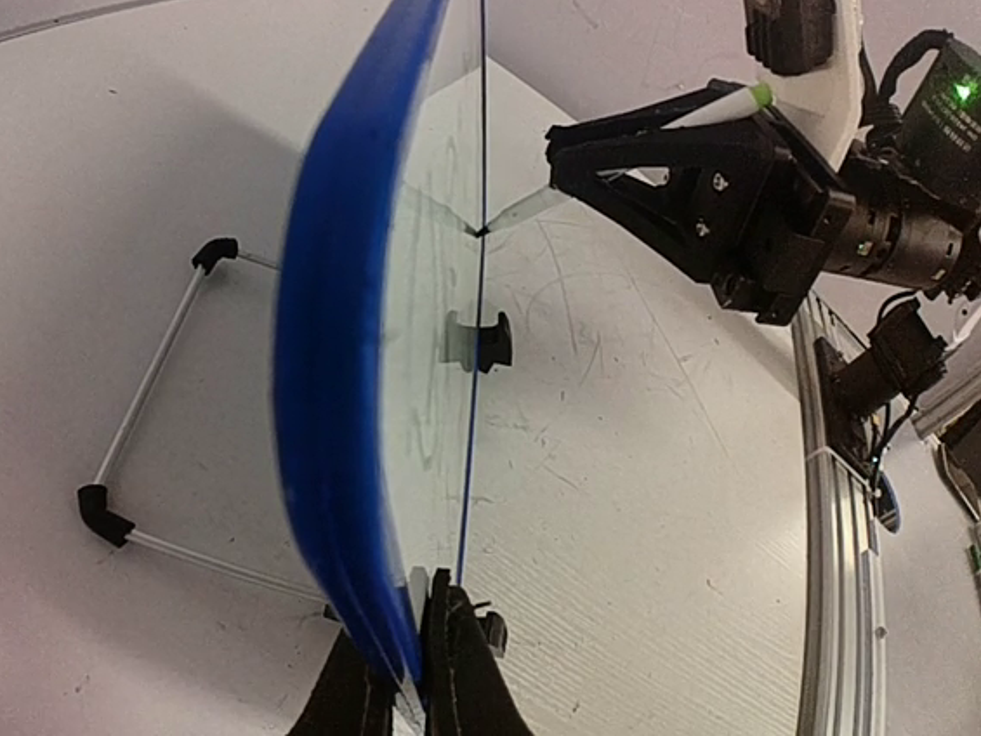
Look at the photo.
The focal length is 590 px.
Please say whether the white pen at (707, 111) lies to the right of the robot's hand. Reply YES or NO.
YES
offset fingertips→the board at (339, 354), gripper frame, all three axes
The arm brings its fingertips to the board at (339, 354) by translating the gripper 6 millimeters left, 64 millimeters up and 23 millimeters back.
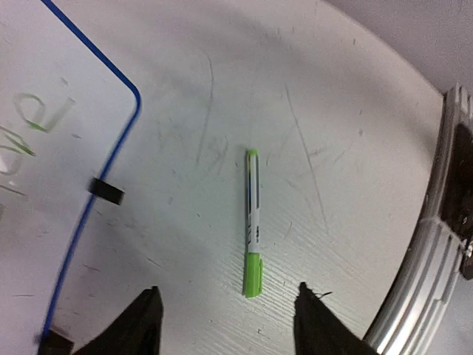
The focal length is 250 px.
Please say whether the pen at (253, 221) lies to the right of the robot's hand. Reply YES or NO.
YES
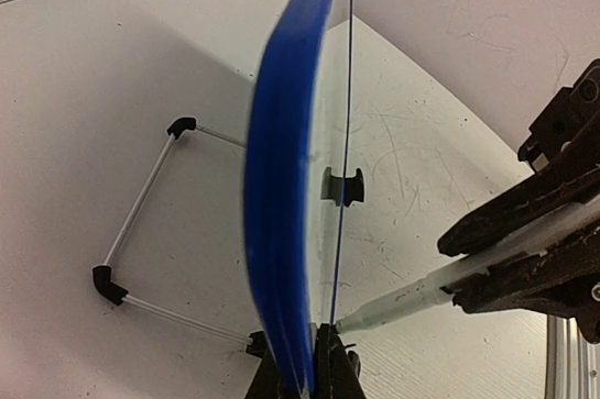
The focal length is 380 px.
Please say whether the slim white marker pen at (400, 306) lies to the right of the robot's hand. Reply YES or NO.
YES
